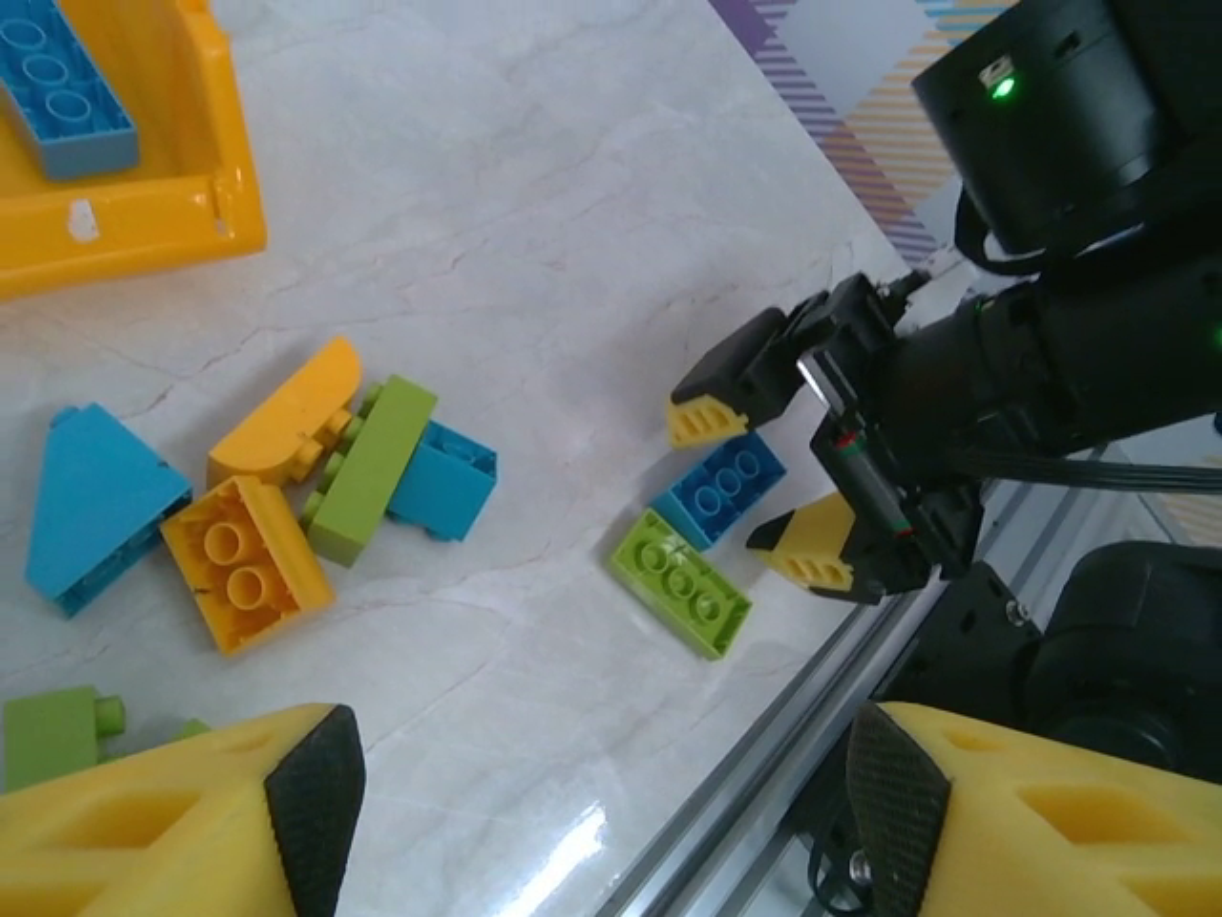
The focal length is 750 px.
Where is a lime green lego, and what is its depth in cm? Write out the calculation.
Pixel: (682, 583)
Endpoints: (626, 535), (734, 637)
Apparent span = √((734 − 626)² + (637 − 535)²) = 149 px
Real span ≈ 6.5 cm
Depth = focal length × real span / apparent span = 750 × 6.5 / 149 = 32.7 cm
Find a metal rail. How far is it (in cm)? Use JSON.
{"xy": [841, 688], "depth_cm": 34.8}
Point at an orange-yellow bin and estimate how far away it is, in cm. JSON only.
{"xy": [115, 220], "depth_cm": 23.8}
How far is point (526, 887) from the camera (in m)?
0.258
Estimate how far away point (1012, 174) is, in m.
0.195
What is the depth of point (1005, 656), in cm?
33.4
